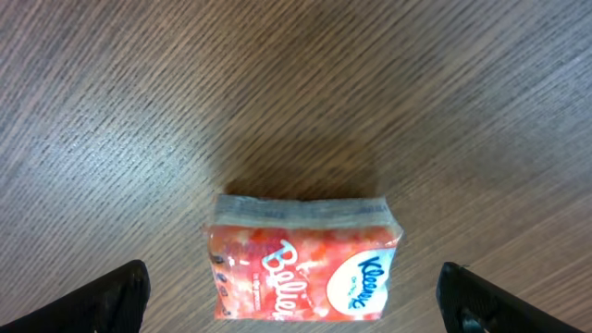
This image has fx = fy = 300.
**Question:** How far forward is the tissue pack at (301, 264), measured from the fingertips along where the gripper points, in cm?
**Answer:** 1.0 centimetres

